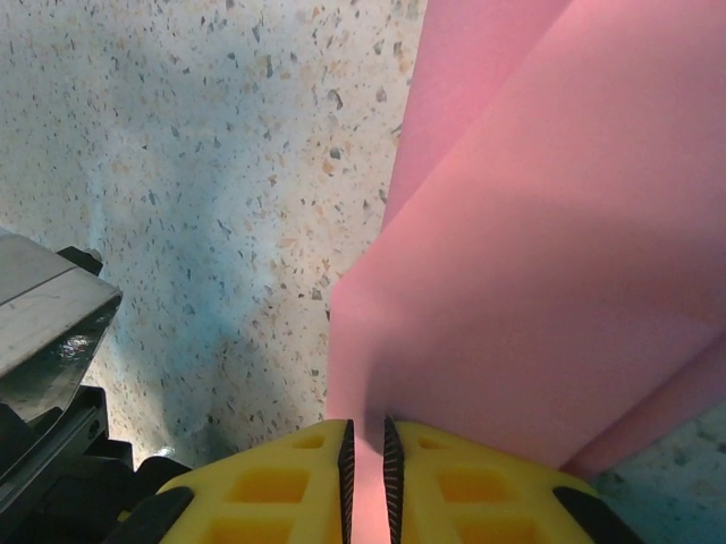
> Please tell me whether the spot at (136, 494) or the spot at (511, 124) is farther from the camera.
The spot at (136, 494).
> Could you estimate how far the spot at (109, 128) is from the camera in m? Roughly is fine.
0.15 m.
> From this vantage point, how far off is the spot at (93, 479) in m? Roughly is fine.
0.11 m.
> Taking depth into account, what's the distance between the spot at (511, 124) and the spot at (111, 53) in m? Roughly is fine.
0.14 m.
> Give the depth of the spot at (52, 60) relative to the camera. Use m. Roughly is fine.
0.18 m.
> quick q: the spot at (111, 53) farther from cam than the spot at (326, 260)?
Yes.
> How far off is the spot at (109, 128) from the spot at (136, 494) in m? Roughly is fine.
0.12 m.
